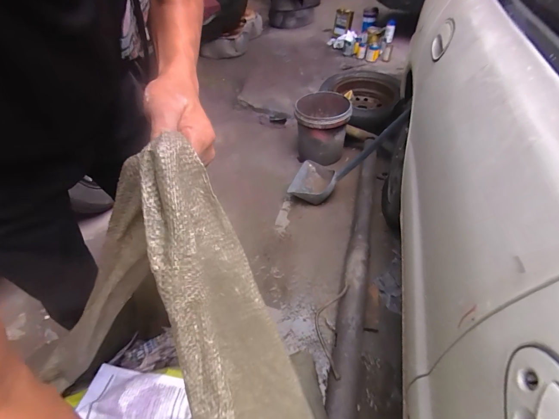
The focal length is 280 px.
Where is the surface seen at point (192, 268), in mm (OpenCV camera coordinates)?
(-70, 47, 227)

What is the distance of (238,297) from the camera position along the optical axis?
0.27m

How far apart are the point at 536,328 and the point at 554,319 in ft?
0.05

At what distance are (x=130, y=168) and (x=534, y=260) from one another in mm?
378

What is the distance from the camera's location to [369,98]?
194.1cm

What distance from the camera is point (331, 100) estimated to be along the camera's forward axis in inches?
61.79

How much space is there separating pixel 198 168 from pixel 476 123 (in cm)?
43.5

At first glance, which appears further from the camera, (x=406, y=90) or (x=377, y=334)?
(x=406, y=90)

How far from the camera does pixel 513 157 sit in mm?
333

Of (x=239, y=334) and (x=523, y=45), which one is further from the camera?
(x=523, y=45)

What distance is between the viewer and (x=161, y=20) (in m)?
0.34

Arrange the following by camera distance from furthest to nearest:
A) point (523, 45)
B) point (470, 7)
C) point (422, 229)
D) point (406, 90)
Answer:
point (406, 90) → point (470, 7) → point (422, 229) → point (523, 45)

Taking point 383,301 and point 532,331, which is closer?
point 532,331

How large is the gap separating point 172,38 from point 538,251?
43.1 cm

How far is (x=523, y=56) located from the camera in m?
0.43

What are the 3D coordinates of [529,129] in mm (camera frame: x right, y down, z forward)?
(289, -92, 328)

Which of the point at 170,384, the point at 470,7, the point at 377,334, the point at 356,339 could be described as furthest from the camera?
the point at 377,334

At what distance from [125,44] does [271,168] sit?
68.20 inches

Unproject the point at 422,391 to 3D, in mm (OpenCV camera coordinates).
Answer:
(210, 268, 418)

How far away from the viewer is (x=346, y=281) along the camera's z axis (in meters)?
1.01

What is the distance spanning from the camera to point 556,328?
220mm

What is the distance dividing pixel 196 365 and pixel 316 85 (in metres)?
2.21

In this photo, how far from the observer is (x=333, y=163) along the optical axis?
166.4 centimetres
